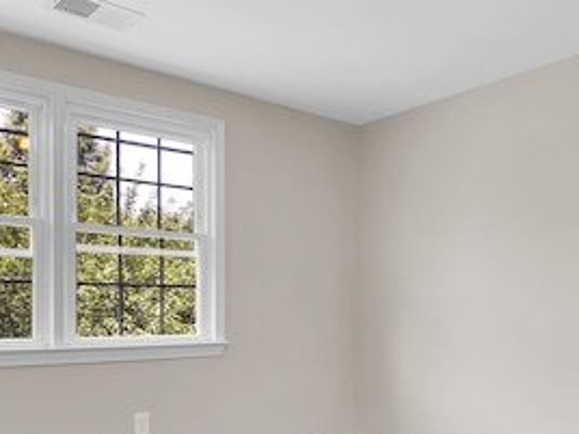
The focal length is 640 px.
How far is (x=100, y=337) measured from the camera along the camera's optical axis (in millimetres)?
3997

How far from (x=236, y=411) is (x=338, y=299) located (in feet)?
3.89

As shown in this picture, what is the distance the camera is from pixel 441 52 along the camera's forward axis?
3765 millimetres

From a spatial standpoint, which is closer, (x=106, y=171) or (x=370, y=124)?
(x=106, y=171)

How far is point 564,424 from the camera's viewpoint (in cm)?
339

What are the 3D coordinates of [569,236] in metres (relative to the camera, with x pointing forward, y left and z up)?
(3.55, -1.63, -0.11)

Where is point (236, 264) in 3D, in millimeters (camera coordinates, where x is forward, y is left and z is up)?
(4501, 333, -341)

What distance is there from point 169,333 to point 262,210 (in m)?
1.06

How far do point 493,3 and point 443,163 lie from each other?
1470 mm

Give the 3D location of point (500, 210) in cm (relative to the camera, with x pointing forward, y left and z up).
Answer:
(399, -135, 4)

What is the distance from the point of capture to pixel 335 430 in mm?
4793

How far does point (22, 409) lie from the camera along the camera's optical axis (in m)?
3.64

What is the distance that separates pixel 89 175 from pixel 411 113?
2.23 m

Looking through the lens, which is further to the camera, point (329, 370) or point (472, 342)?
point (329, 370)

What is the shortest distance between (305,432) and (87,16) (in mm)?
2980

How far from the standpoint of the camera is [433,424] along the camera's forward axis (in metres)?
4.25

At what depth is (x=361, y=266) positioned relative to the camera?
5.07 m

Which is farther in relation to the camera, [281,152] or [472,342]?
[281,152]

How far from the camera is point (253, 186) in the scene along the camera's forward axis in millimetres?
4642

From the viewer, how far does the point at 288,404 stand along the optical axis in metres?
4.59

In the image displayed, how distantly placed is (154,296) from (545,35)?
9.16 ft
